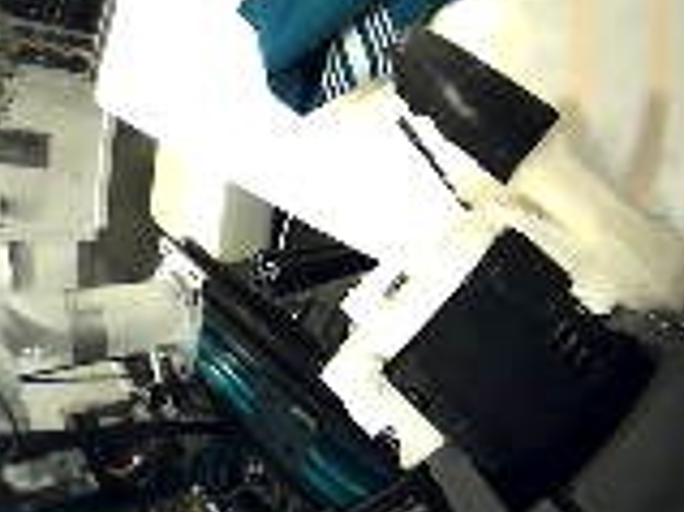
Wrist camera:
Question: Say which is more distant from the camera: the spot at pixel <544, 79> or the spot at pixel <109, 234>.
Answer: The spot at pixel <109, 234>, I'd say.

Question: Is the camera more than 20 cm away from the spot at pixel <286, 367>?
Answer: Yes.

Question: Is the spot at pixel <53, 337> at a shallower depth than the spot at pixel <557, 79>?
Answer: No.

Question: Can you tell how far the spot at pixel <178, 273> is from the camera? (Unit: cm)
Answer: Roughly 43.8 cm from the viewpoint.

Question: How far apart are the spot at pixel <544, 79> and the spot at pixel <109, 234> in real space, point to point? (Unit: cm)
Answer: I'd say 354.1 cm.

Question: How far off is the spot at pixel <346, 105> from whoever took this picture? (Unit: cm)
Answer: About 32.3 cm.

